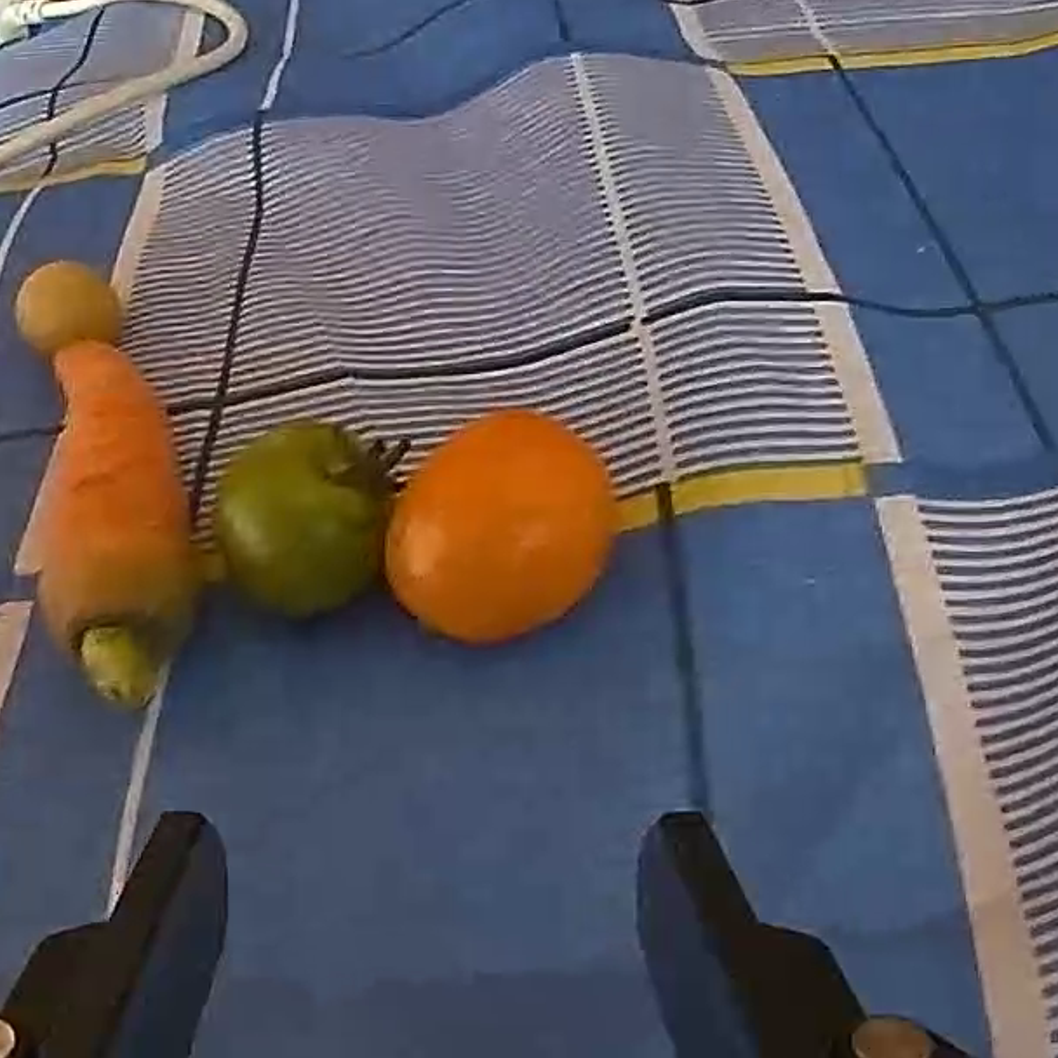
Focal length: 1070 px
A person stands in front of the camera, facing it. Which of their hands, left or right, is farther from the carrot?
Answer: left
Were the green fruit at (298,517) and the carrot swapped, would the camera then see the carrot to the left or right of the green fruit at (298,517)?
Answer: right
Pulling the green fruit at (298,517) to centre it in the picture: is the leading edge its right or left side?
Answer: right
